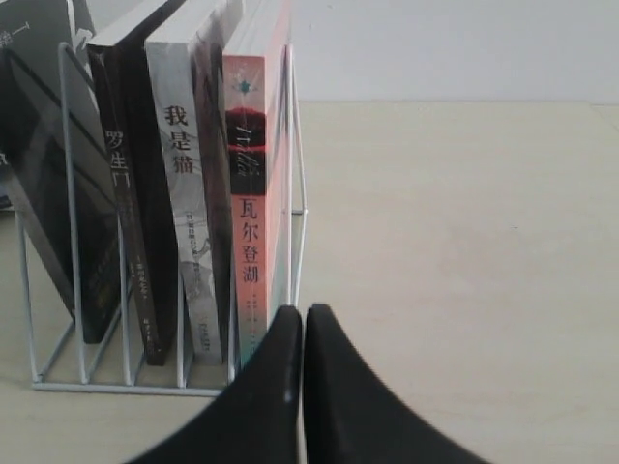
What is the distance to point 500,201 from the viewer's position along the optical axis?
18.58 inches

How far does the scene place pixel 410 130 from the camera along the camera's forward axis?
0.595m

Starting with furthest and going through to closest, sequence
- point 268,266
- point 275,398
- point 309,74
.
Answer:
point 309,74
point 268,266
point 275,398

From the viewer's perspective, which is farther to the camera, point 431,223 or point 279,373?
point 431,223

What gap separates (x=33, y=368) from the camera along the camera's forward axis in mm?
316

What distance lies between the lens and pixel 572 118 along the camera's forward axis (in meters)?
0.621

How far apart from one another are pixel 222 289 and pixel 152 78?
141mm

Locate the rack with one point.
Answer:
(295, 156)

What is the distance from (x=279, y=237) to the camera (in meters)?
0.288

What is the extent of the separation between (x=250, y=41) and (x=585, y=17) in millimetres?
561

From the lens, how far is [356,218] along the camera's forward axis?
17.69 inches

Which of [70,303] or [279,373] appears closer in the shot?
[279,373]

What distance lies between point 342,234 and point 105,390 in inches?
8.80

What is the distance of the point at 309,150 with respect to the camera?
0.555 m

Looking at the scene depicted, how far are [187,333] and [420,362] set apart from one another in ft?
0.522

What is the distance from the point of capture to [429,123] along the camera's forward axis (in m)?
0.610

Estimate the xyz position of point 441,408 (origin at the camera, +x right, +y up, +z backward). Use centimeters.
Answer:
(8.3, -12.1, -29.8)

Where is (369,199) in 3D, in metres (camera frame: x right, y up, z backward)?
(0.062, 0.014, -0.475)
